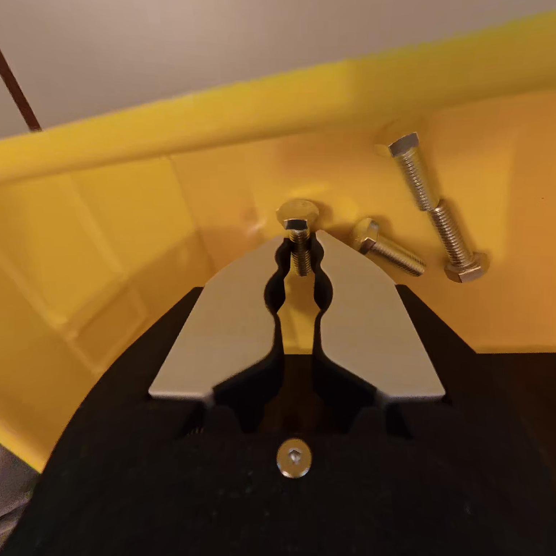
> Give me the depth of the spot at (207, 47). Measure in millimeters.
Along the camera's viewing axis, the spot at (207, 47) is 109 mm out.
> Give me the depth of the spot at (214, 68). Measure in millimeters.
Along the camera's viewing axis, the spot at (214, 68) is 113 mm out.
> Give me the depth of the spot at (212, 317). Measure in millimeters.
Along the camera's viewing axis, the spot at (212, 317) is 86 mm out.
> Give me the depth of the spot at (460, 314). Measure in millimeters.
Along the camera's viewing axis, the spot at (460, 314) is 146 mm out.
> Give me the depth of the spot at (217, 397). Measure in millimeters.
Along the camera's viewing axis, the spot at (217, 397) is 67 mm out.
